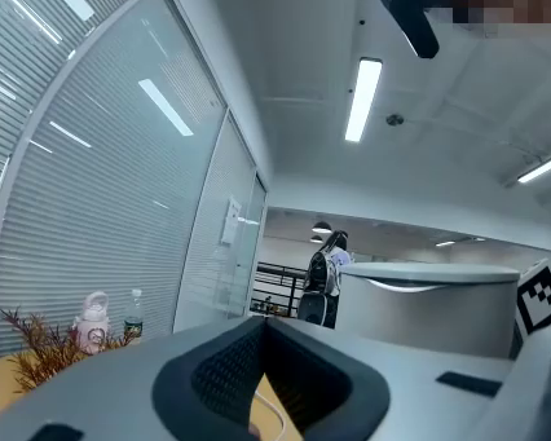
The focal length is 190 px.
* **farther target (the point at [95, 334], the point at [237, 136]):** the point at [237, 136]
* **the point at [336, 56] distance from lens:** 1.96 m
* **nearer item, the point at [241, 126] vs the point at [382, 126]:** the point at [241, 126]
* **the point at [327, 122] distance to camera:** 3.07 m
